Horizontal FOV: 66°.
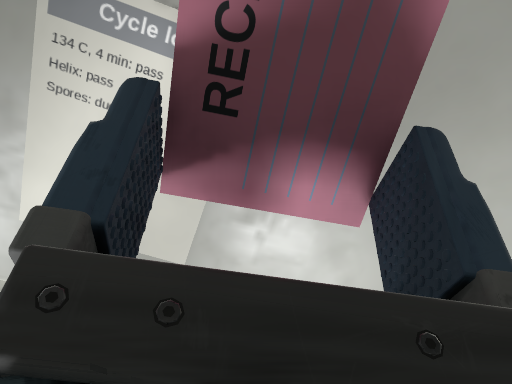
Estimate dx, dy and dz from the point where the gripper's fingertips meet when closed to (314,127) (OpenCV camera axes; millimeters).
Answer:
(12, -7, 1)

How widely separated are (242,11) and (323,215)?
0.08 metres

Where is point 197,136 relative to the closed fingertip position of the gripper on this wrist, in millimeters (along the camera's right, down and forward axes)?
(-27, -4, 2)

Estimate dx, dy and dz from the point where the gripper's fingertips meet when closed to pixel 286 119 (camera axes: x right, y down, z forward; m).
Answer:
(0.003, -0.010, -0.001)

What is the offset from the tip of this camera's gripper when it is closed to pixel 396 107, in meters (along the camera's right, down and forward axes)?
(0.038, -0.013, -0.003)

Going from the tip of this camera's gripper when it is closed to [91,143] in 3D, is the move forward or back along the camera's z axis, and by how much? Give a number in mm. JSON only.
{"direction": "back", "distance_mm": 39}

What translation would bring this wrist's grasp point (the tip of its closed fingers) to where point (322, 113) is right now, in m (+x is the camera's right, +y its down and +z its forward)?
(0.014, -0.011, -0.002)

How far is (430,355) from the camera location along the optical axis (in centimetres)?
6.4

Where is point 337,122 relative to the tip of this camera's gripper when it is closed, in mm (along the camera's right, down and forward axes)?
(20, -9, 0)

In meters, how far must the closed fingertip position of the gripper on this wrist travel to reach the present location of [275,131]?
0.006

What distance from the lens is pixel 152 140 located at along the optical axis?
0.11 metres

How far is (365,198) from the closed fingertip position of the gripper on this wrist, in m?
0.04

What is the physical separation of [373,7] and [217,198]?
3.13 inches

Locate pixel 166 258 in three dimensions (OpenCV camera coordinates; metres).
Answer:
(-0.059, 0.043, 0.257)

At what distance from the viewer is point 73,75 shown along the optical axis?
200mm

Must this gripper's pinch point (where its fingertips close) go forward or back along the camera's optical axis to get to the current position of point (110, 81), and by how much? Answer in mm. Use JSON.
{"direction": "forward", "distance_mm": 71}

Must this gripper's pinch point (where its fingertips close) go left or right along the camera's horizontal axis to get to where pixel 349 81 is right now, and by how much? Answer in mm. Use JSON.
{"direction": "right", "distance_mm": 22}

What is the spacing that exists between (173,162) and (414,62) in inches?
3.33

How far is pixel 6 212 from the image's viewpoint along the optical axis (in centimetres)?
24.0

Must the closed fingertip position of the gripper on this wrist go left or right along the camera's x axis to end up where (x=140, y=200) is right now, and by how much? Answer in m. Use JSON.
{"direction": "left", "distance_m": 0.039}
